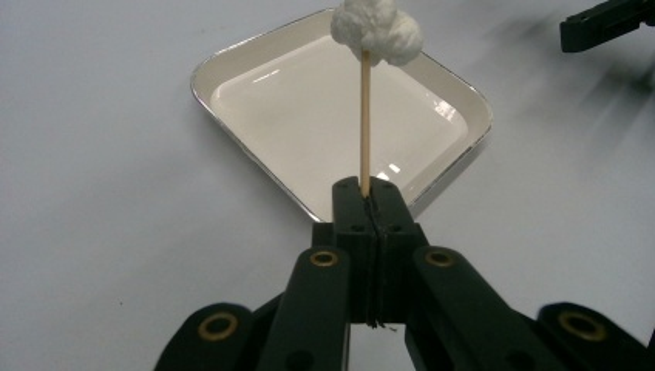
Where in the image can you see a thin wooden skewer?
(365, 116)

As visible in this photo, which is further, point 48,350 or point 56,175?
point 56,175

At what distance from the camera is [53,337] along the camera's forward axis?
0.13m

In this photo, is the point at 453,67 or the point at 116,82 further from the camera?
the point at 453,67

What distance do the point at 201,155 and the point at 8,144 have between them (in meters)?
0.10

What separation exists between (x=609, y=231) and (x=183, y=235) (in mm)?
245

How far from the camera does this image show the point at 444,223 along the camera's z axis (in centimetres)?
18.9

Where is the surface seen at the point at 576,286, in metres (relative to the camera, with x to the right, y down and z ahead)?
(0.134, 0.054, 0.179)

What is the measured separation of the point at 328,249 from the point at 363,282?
13mm

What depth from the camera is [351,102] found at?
0.744 feet

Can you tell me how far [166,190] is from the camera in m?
0.17

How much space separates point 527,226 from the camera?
0.20 meters

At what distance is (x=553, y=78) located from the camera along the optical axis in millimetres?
280

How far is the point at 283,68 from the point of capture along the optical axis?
235 mm

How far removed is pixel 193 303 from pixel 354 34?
12.8 centimetres

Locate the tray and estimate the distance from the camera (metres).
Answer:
(309,116), 0.214 metres

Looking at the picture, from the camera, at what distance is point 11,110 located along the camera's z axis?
188 mm

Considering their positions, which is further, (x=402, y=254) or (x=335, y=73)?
(x=335, y=73)

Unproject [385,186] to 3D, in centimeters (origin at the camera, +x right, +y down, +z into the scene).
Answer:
(1.8, 0.0, 10.4)
